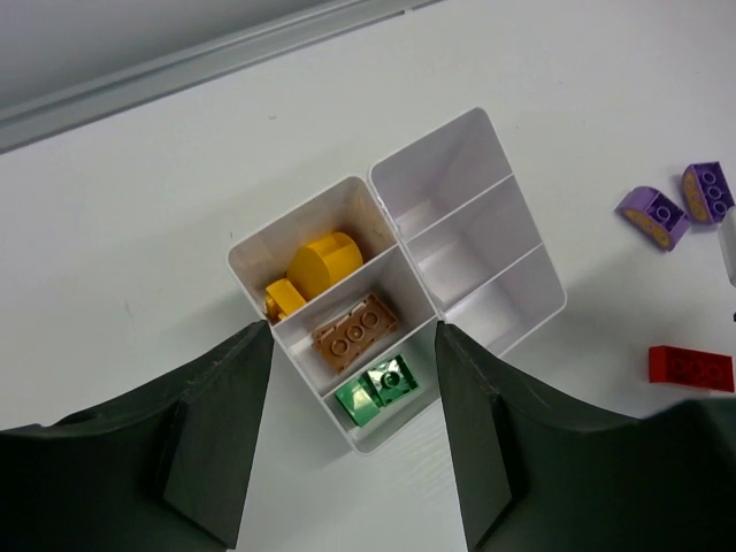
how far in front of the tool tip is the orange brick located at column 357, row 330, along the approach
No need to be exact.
5 inches

